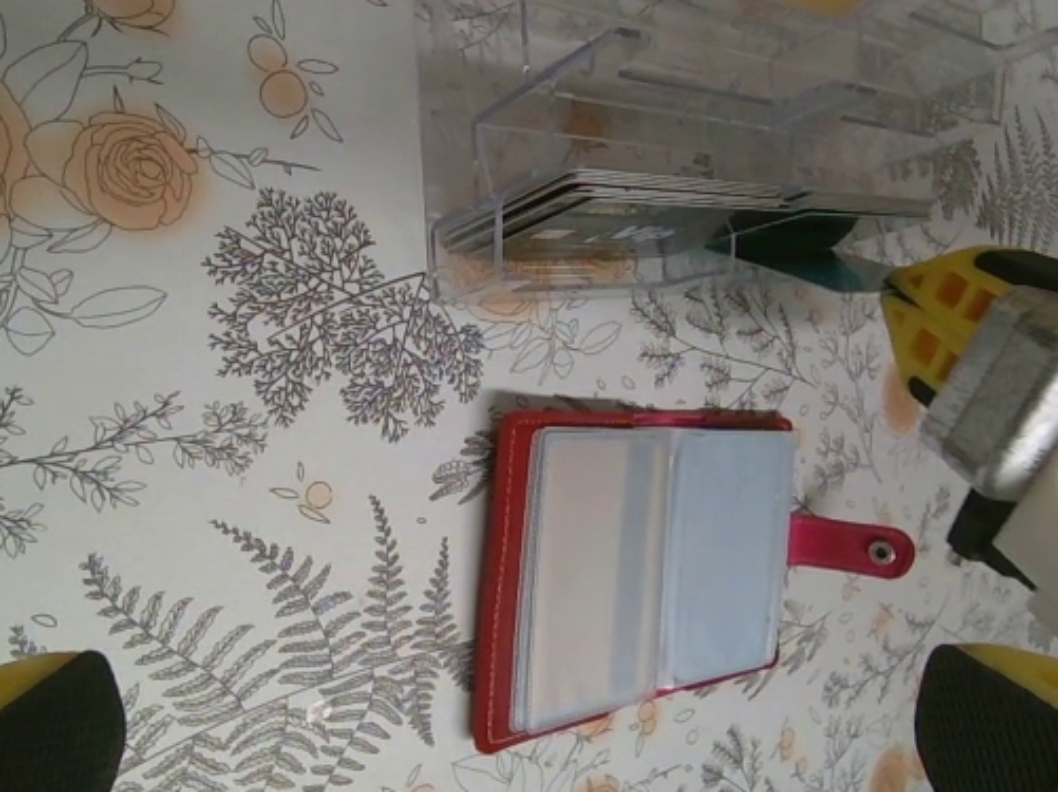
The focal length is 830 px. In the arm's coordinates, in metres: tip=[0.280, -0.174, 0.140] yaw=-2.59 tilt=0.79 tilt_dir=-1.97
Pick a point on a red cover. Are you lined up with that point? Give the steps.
Red cover: pixel (820, 541)
Spot straight below the gripper: (171, 526)
Gap right in the picture: about 0.251 m
Gap up in the picture: about -0.038 m
Picture right, in the arm's axes = (cos(yaw), sin(yaw)) = (cos(-2.59), sin(-2.59)) = (-0.852, -0.524)
Picture up, in the arm's axes = (-sin(yaw), cos(yaw)) = (0.524, -0.852)
Move = gap right * picture right + gap up * picture up = 0.251 * (-0.852, -0.524) + (-0.038) * (0.524, -0.852) = (-0.234, -0.099) m
New position = tip + move = (0.280, -0.174) + (-0.234, -0.099) = (0.046, -0.273) m
Distance to move = sqrt((-0.234)^2 + (-0.099)^2) = 0.254 m
Lined up (within 0.02 m)? 0.254 >= 0.02, so no
